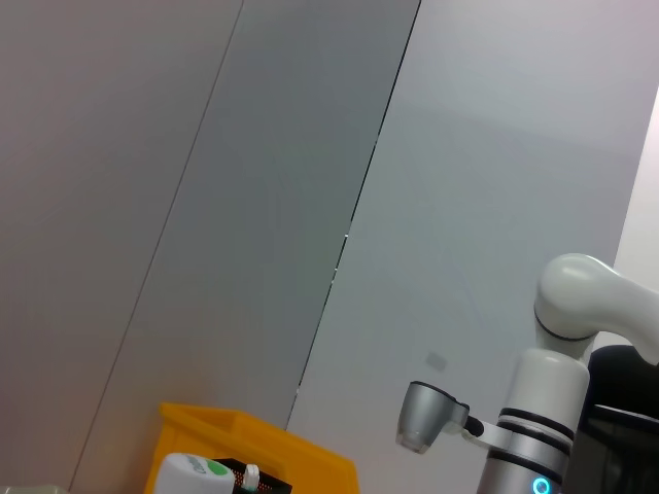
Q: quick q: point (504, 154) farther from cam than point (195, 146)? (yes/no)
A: Yes.
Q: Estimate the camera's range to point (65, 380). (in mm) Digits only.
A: 602
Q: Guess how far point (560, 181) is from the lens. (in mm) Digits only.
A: 929
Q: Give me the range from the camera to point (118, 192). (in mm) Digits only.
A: 607
